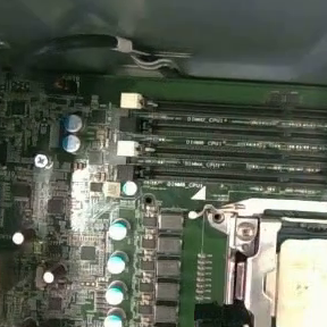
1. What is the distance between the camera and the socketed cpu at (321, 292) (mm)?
about 200 mm
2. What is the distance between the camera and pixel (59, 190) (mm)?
about 214 mm
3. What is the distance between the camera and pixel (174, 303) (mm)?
about 211 mm
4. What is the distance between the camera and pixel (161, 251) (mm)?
about 205 mm
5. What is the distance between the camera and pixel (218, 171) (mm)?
about 208 mm
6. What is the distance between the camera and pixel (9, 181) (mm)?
about 215 mm
